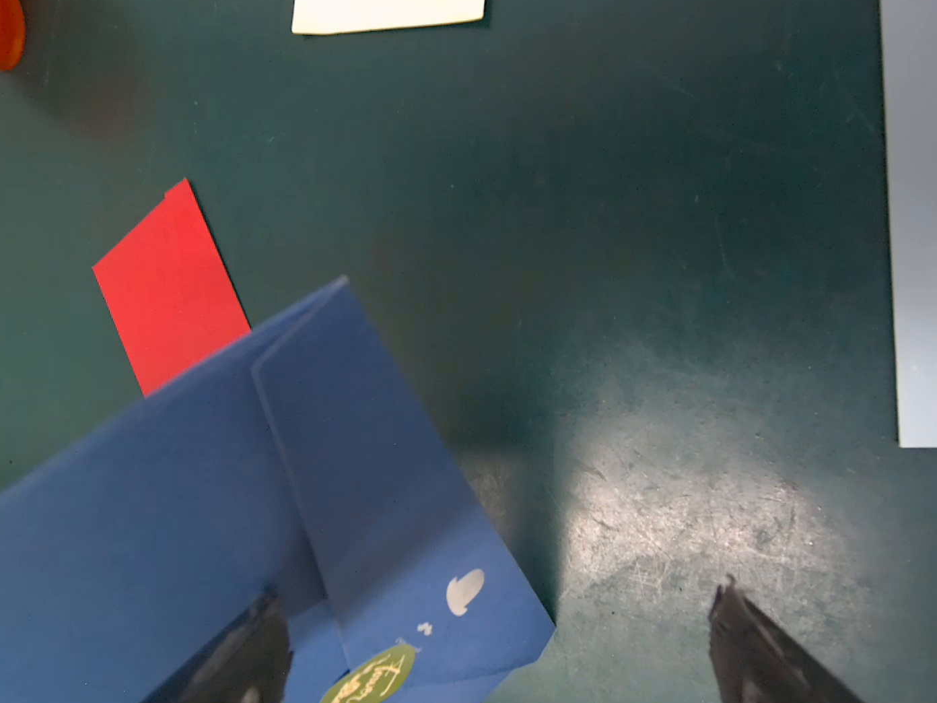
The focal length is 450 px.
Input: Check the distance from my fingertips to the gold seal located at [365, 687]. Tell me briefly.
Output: 6.7 centimeters away.
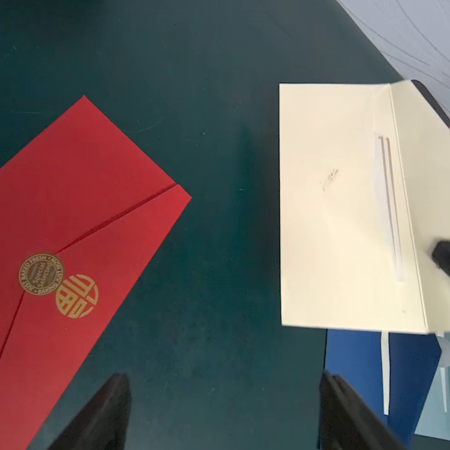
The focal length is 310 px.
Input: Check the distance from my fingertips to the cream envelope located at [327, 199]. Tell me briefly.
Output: 18.9 centimeters away.
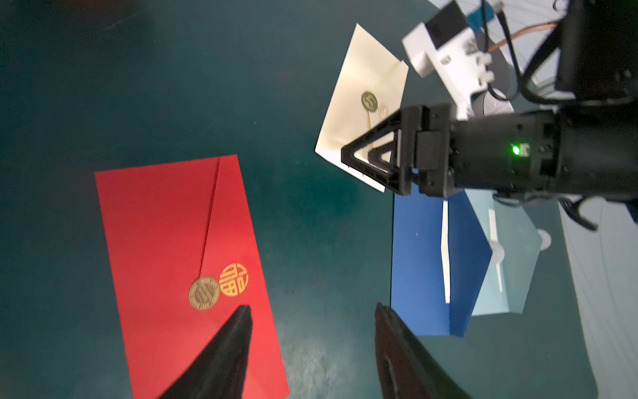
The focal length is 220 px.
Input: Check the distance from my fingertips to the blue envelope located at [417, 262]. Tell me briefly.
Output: 25.6 centimeters away.
